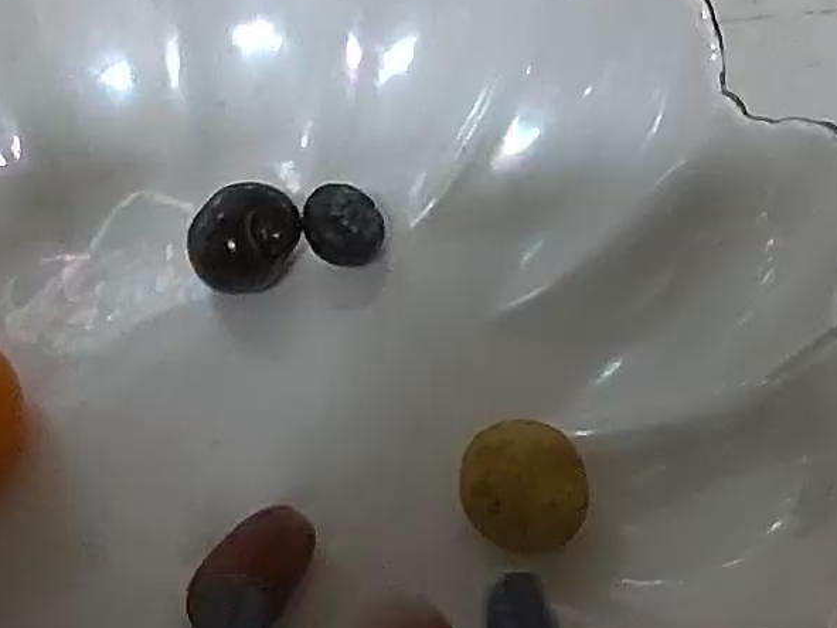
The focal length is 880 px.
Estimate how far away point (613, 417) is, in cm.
17.9
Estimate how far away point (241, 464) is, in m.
0.196
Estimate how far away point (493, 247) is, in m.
0.211
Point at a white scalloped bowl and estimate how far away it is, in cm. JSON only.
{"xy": [630, 262], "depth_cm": 18.7}
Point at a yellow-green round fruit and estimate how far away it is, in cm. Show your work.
Position in the image: (520, 467)
Edge pixels: (459, 486), (588, 486)
Size in the image = 588 - 459 = 129 px
True size: about 2.5 cm
Distance from the camera = focal length * true size / size in the image = 880 * 2.5 / 129 = 17.1 cm
